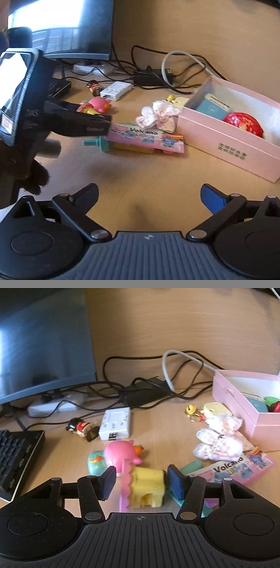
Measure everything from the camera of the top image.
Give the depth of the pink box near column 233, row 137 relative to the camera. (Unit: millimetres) 227
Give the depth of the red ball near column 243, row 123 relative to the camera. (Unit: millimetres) 229
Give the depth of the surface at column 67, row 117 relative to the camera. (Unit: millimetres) 166
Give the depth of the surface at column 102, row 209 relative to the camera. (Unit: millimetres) 205
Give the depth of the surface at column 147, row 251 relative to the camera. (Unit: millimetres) 47
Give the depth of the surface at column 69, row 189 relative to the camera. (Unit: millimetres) 226
